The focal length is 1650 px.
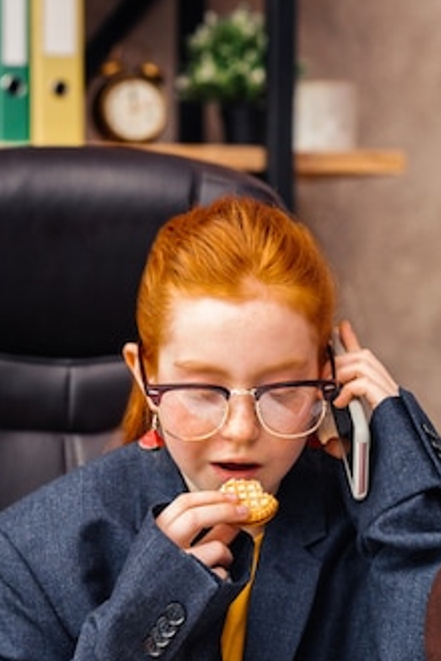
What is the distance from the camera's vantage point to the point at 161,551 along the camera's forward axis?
119 cm

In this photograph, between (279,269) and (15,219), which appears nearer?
(279,269)

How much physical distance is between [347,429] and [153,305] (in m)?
0.19

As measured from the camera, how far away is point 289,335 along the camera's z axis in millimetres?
1279

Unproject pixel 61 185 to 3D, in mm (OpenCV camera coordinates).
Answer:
(-164, -149, 1701)

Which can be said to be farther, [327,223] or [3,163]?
[327,223]

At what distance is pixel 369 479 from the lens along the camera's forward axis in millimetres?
1355

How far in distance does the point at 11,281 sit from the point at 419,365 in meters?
1.58

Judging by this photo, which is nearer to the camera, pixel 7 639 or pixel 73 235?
pixel 7 639

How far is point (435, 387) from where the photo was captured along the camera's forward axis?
316 centimetres

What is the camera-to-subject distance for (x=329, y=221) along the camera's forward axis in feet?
10.1

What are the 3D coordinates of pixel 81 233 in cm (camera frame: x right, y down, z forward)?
(-14, -10, 170)

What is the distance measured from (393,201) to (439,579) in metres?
1.91

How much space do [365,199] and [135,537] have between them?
5.97 feet

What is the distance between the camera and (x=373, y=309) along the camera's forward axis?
311cm

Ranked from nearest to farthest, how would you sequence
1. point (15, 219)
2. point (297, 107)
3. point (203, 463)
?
point (203, 463) → point (15, 219) → point (297, 107)

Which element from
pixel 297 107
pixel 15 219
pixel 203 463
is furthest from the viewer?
pixel 297 107

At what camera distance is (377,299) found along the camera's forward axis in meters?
3.11

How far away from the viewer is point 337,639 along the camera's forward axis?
1389mm

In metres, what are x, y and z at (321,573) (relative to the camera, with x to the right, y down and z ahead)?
(0.09, 0.20, 1.38)

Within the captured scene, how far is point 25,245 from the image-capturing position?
169 cm

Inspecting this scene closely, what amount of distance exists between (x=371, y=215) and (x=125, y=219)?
1449 mm

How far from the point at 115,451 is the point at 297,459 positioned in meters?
0.16
